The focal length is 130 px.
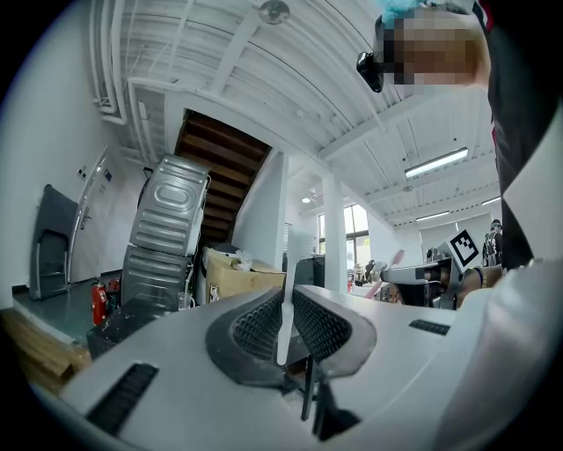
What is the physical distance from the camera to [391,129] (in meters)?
1.292

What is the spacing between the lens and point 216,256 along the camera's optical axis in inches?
48.32

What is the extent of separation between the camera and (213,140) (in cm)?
155.5

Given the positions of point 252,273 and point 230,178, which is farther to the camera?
point 230,178

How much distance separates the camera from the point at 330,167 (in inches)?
80.58

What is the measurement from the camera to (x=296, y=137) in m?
1.635

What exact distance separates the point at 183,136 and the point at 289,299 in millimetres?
2182

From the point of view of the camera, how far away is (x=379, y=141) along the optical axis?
156.5 cm

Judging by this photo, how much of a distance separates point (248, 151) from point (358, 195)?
239.9cm

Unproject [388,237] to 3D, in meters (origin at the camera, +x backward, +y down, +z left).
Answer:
(-4.784, 0.621, -4.491)

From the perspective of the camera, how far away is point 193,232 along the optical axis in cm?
101.1

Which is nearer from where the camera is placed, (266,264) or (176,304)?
(176,304)

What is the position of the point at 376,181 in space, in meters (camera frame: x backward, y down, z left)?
(-2.489, -0.894, -2.031)

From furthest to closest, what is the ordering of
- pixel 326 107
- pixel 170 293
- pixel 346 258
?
pixel 346 258 > pixel 326 107 > pixel 170 293

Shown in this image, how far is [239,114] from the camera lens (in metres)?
1.194

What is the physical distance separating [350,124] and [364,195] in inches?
78.76

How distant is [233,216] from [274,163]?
1.289m

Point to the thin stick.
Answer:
(283, 313)
